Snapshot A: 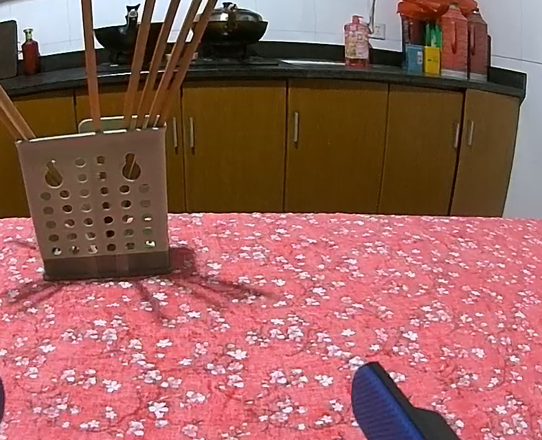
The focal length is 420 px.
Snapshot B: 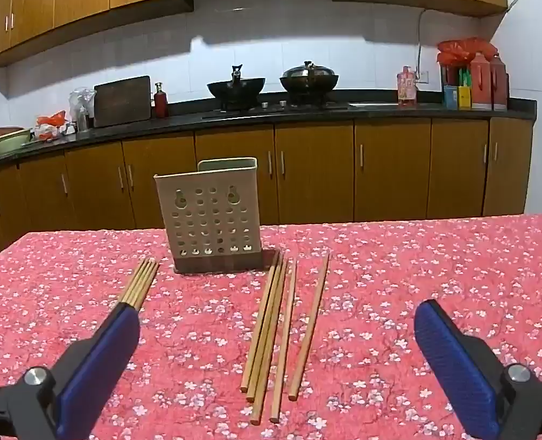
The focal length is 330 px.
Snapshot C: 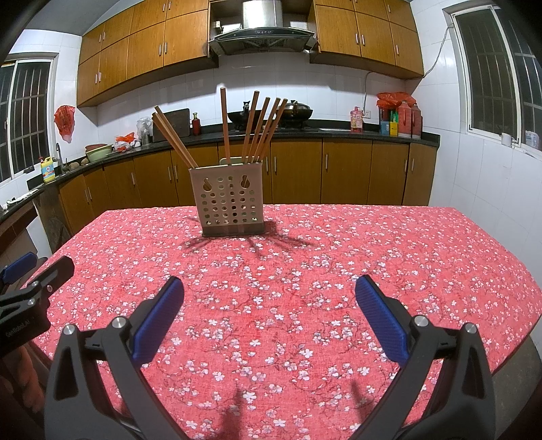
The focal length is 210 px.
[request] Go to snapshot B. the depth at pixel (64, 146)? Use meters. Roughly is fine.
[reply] about 1.50 m
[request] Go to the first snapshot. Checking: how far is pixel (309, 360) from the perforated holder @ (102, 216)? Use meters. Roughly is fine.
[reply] about 0.22 m
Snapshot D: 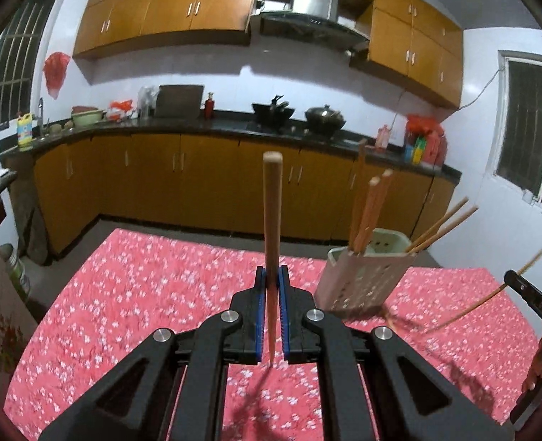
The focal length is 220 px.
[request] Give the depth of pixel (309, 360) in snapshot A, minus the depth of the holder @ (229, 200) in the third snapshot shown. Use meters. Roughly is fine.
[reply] -0.08 m
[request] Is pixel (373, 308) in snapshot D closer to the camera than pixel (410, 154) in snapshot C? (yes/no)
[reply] yes
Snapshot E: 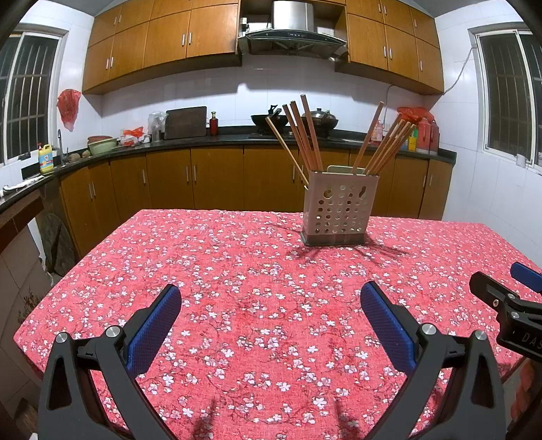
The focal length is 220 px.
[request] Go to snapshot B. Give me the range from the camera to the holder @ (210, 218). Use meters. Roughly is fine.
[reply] about 0.43 m
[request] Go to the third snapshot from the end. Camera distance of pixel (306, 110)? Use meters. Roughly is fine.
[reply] about 1.49 m
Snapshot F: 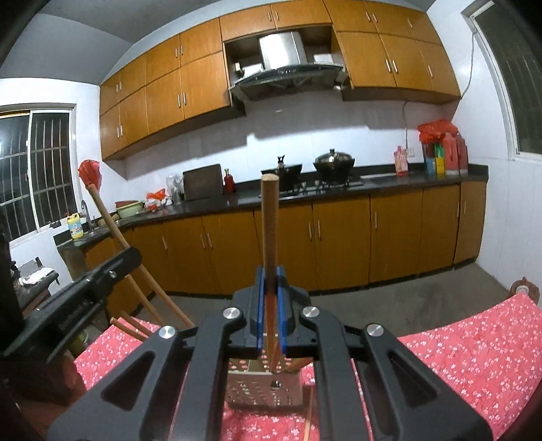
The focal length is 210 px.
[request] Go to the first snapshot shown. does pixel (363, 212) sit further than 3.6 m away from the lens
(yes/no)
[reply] no
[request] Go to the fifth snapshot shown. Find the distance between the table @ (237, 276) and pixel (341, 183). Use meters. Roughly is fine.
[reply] about 0.23 m
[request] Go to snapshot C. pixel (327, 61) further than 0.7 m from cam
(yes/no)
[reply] yes
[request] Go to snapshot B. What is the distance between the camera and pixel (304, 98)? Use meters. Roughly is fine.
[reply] about 1.70 m
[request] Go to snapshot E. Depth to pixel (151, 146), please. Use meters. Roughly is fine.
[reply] about 1.39 m
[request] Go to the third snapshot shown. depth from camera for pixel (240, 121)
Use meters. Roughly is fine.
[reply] about 1.53 m
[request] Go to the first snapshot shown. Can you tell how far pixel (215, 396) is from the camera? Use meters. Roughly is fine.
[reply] about 0.26 m
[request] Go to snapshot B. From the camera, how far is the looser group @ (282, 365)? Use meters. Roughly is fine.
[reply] about 0.28 m
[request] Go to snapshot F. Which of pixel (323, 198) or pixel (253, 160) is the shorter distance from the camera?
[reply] pixel (323, 198)
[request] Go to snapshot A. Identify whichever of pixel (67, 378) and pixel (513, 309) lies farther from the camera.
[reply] pixel (513, 309)
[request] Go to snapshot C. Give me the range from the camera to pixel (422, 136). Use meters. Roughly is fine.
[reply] about 1.56 m
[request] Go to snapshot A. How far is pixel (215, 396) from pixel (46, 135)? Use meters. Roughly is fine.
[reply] about 1.39 m
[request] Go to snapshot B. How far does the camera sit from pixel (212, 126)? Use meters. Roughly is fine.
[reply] about 1.49 m
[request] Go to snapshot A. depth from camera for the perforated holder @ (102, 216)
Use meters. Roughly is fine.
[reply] about 0.36 m
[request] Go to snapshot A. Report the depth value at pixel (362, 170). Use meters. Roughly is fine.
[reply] about 1.68 m
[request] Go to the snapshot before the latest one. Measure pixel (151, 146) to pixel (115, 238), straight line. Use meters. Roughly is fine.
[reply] about 1.29 m
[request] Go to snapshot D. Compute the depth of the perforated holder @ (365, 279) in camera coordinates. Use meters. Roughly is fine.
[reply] about 0.29 m
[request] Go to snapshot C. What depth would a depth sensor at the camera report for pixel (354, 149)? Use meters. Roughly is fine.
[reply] about 1.43 m
